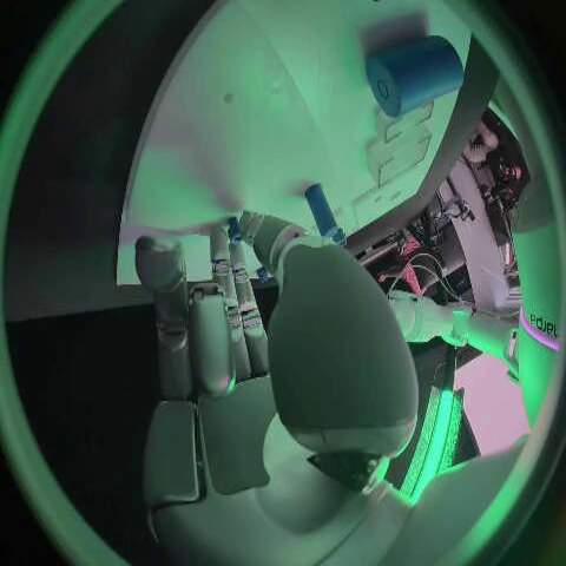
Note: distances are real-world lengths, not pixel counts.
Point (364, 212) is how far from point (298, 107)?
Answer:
Around 222 millimeters.
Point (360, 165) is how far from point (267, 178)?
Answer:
Around 102 millimeters.
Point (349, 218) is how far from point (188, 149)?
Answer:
Around 247 millimeters.
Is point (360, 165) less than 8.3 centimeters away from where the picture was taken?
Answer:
no
